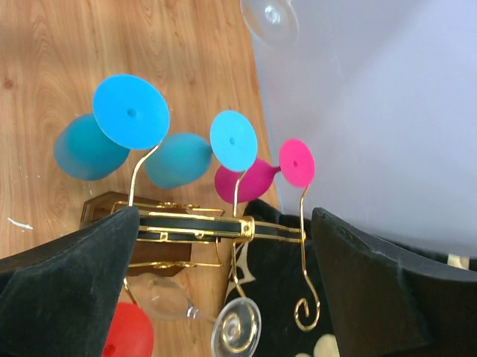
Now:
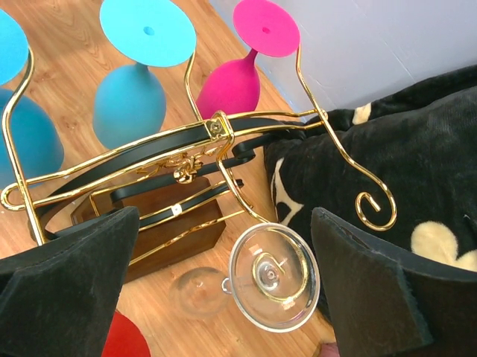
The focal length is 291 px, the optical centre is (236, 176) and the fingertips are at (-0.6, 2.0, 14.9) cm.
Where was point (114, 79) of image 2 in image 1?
[188, 142]
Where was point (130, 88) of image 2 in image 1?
[195, 157]
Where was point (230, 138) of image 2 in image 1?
[250, 237]
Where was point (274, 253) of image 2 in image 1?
[240, 318]
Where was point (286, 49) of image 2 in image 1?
[301, 182]
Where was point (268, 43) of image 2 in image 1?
[293, 173]
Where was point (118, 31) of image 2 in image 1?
[216, 136]
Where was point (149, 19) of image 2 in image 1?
[235, 133]
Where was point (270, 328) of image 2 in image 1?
out of view
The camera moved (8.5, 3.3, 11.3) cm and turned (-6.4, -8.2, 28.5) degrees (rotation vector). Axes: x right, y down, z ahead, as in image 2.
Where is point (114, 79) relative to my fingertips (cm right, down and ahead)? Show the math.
Same point in image 1: (188, 142)
Lens distortion: small
Without the rotation = (188, 142) rotated by (6.4, 8.2, -28.5) degrees = (210, 128)
Parallax in x = 210 - 114 = 96 px
Pixels from centre = 210 - 236 = -26 px
Depth = (focal length · move right - pixels from centre · move ahead) / parallax = (291 · 8.5 - (-26) · 11.3) / 96 = (2473.5 - (-293.8)) / 96 = 2767.3 / 96 = 28.8 cm
Right of the camera ≈ -12.2 cm
Down from the camera ≈ -9.7 cm
Offset = (right, down, depth) - fingertips = (-12.2, -9.7, 28.8) - (-0.6, 2.0, 14.9) = (-11.6, -11.7, 13.9) cm
Would the fingertips close on that exact spot? no
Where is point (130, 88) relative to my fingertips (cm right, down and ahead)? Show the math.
Same point in image 1: (195, 157)
Lens distortion: small
Without the rotation = (195, 157) rotated by (6.4, 8.2, -28.5) degrees = (223, 138)
Parallax in x = 223 - 130 = 93 px
Pixels from centre = 223 - 236 = -13 px
Depth = (focal length · move right - pixels from centre · move ahead) / parallax = (291 · 8.5 - (-13) · 11.3) / 93 = (2473.5 - (-146.9)) / 93 = 2620.4 / 93 = 28.2 cm
Right of the camera ≈ -10.3 cm
Down from the camera ≈ -8.7 cm
Offset = (right, down, depth) - fingertips = (-10.3, -8.7, 28.2) - (-0.6, 2.0, 14.9) = (-9.7, -10.7, 13.3) cm
Would the fingertips close on that exact spot? no
